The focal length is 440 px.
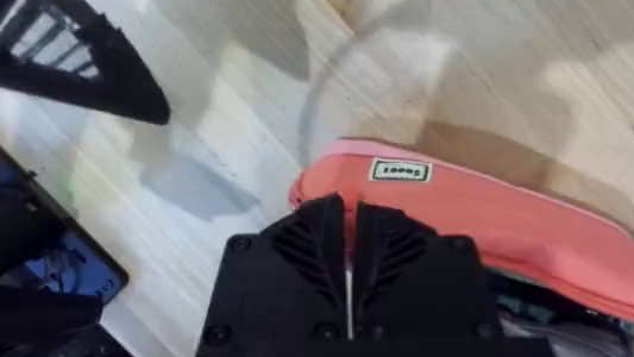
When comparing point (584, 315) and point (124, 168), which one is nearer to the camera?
point (584, 315)

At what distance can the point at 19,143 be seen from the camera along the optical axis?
0.385 meters

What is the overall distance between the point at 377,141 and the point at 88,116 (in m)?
0.230

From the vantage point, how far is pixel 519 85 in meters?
0.263

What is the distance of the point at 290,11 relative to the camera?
0.287 m

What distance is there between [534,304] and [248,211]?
214 mm

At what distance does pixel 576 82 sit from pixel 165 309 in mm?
372

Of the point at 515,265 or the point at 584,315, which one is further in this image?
the point at 584,315

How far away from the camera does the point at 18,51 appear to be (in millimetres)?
131

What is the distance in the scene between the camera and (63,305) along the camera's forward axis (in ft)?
0.630

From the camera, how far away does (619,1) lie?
23.5 cm

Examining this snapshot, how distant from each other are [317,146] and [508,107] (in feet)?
0.430

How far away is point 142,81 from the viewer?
15.2 centimetres

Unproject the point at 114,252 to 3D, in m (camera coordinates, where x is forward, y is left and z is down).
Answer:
(0.397, 0.177, 0.066)

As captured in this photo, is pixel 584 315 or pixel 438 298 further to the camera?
pixel 584 315

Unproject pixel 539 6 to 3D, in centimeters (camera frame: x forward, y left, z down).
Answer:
(24.7, -13.0, -10.1)

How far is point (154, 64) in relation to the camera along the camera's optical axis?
1.073ft

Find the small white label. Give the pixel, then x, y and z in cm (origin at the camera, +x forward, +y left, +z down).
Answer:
[399,170], at (26.0, -5.0, -0.5)
